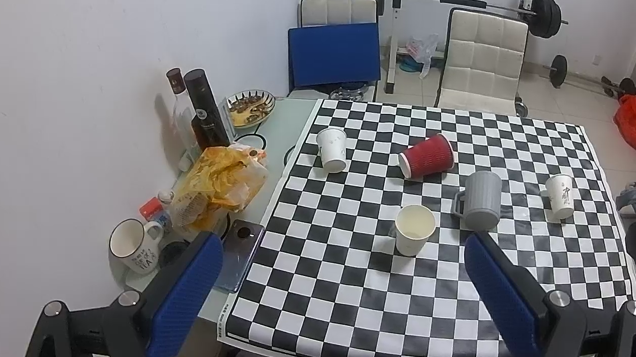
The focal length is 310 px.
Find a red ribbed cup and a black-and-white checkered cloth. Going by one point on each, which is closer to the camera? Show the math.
Red ribbed cup: at (428, 155), depth ~ 70.5 cm
Black-and-white checkered cloth: at (340, 286), depth ~ 55.0 cm
Comparison: 55.0 < 70.5
Answer: black-and-white checkered cloth
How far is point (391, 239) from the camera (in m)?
0.623
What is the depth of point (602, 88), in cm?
235.3
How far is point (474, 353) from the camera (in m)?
0.426
